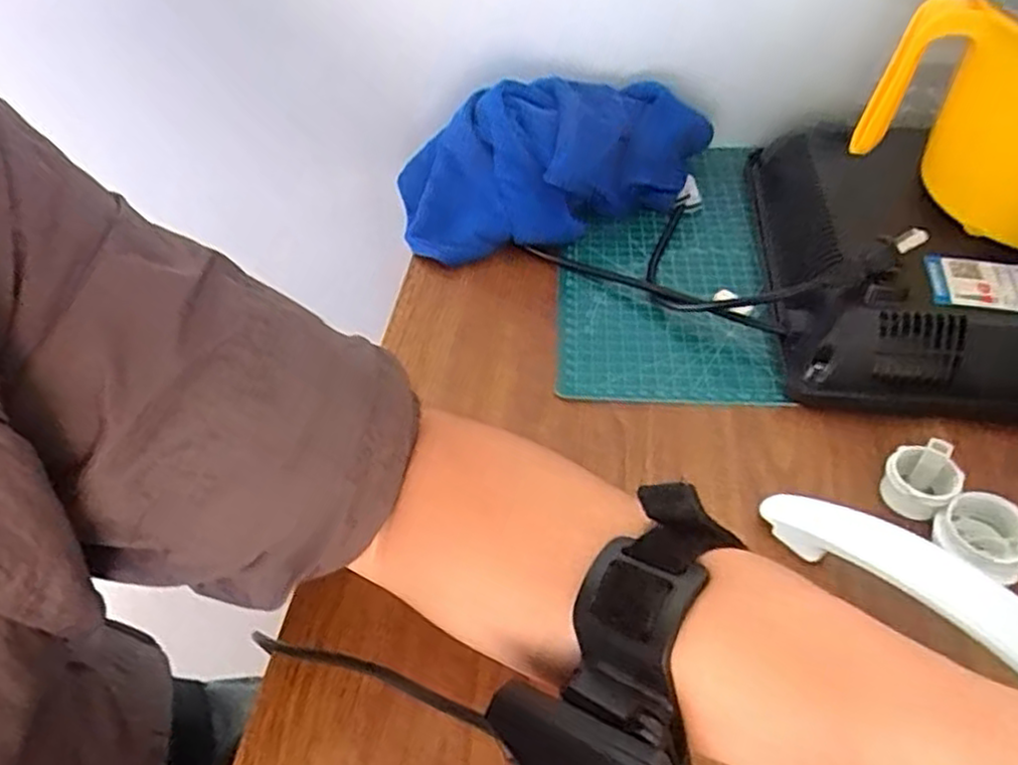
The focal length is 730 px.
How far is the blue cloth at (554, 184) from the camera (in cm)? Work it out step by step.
Endpoints: (397, 188), (712, 128)
Actual span: about 24.3 cm
Apparent span = sqrt((712 - 397)^2 + (188 - 128)^2) = 321 px
Distance = focal length * actual span / apparent span = 730 * 24.3 / 321 = 55.3 cm
